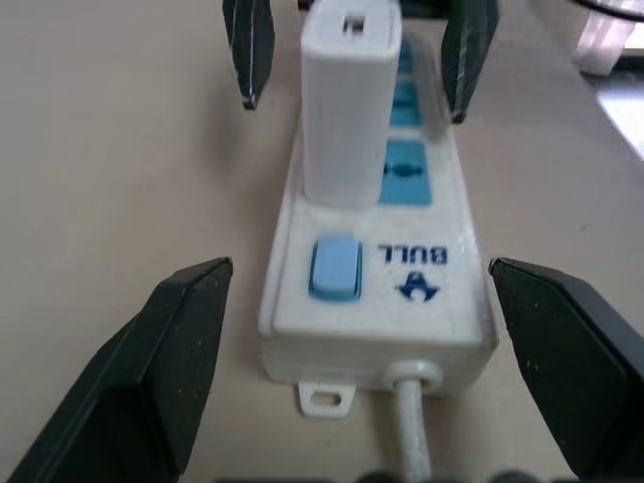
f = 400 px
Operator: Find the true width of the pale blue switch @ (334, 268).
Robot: Approx. 1.2 cm.
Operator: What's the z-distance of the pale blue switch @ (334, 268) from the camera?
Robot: Approx. 9.6 cm.
